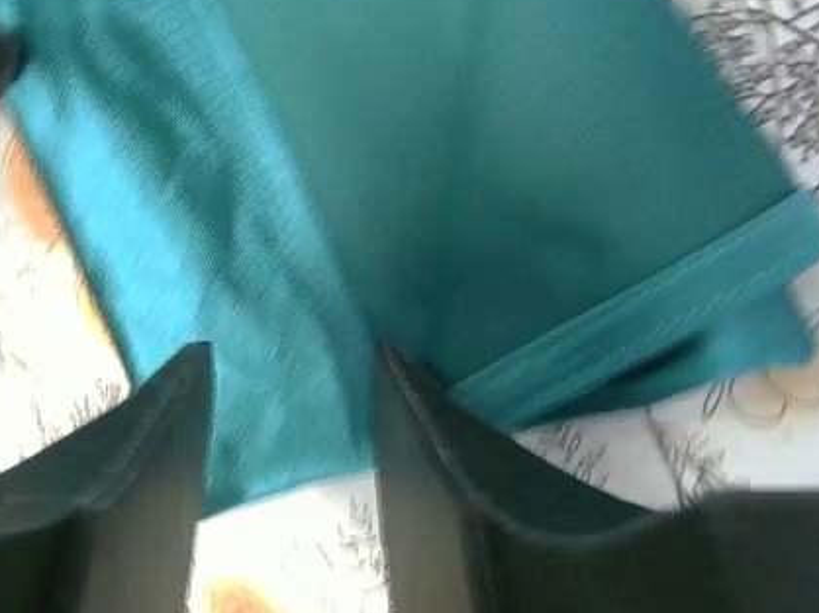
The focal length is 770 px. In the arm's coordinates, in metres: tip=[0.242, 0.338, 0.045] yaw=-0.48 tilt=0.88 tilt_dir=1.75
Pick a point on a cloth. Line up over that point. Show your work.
Cloth: pixel (377, 85)
Going straight down, the gripper lands at: (338, 338)
Offset right in the picture ≈ 0.010 m
Offset up in the picture ≈ 0.052 m
Picture right, in the arm's axes = (cos(yaw), sin(yaw)) = (cos(-0.48), sin(-0.48)) = (0.887, -0.462)
Picture up, in the arm's axes = (-sin(yaw), cos(yaw)) = (0.462, 0.887)
Move = offset right * picture right + offset up * picture up = 0.010 * (0.887, -0.462) + 0.052 * (0.462, 0.887) = (0.033, 0.042) m
Target = tip + move = (0.242, 0.338) + (0.033, 0.042) = (0.275, 0.380) m
Length of the move = sqrt(0.033^2 + 0.042^2) = 0.053 m
Lined up already (within 0.02 m)? 0.053 >= 0.02, so no
